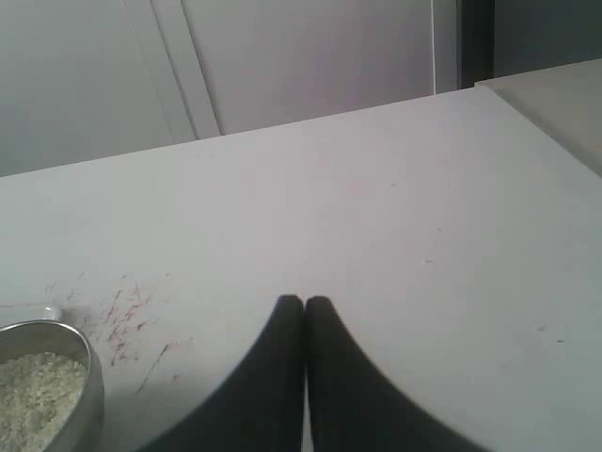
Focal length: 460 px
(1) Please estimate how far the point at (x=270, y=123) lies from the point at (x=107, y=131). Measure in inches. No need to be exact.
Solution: Straight line: 15 in.
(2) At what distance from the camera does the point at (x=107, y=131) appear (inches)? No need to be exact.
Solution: Depth: 44 in.
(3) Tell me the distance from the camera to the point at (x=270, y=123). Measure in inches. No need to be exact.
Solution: I'd estimate 45 in.
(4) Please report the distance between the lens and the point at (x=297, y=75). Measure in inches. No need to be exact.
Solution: Roughly 42 in from the viewpoint.
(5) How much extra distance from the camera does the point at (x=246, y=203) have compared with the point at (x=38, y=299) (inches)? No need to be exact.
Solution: Approximately 4 in.
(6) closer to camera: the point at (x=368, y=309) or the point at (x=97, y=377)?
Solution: the point at (x=97, y=377)
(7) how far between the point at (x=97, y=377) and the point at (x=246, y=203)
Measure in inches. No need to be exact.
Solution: 12 in or so.
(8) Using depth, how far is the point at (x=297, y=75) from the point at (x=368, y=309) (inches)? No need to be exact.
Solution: Best guess: 32 in.
